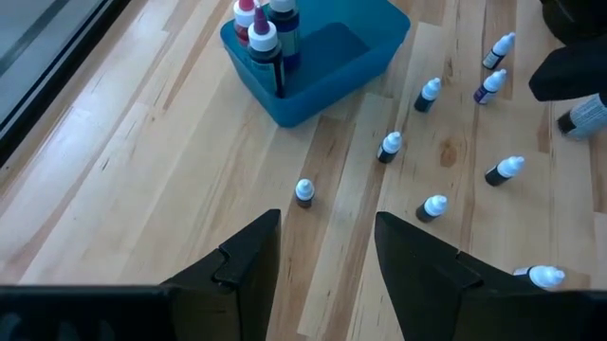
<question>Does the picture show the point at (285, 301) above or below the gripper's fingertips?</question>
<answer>Below.</answer>
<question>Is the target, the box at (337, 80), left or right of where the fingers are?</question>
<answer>right</answer>
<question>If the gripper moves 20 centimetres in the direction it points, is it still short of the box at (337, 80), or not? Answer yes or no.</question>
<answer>Yes.</answer>
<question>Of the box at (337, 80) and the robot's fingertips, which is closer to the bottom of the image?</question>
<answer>The robot's fingertips.</answer>
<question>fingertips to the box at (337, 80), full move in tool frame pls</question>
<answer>2.2 centimetres right, 3.6 centimetres up, 24.3 centimetres forward.</answer>
